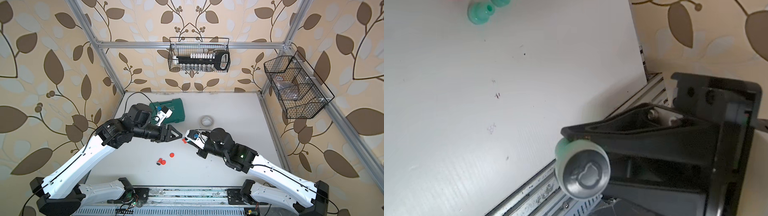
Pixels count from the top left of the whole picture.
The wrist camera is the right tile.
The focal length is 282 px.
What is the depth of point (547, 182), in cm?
47.5
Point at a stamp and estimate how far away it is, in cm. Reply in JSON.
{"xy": [582, 172], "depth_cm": 13.4}
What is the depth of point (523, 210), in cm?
43.7
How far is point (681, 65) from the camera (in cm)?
74.1
